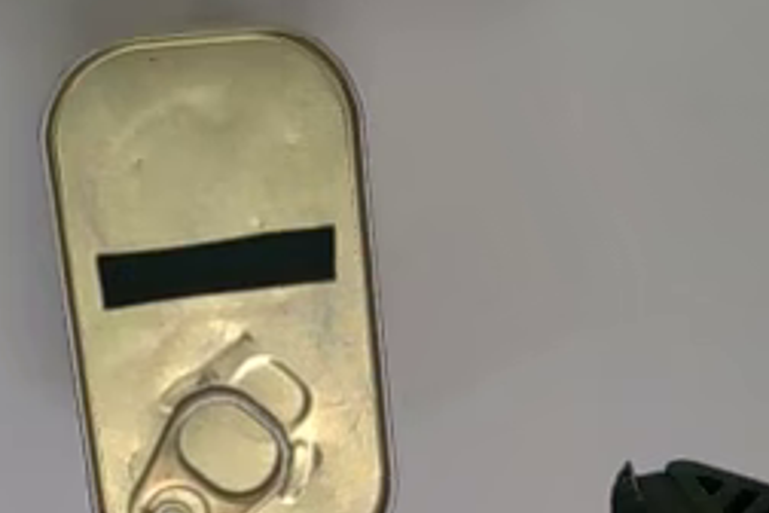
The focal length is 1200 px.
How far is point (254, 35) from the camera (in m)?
0.208
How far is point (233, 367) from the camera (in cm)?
22.0
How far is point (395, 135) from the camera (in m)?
0.260
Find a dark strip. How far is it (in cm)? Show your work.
Pixel: (285, 258)
Edge pixels: (103, 281), (333, 252)
Size in pixels = sqrt((333 - 103)^2 + (281 - 252)^2) = 232 px
Physical size ≈ 4.2 cm
Depth = focal length * physical size / size in pixels = 1200 * 4.2 / 232 = 21.7 cm
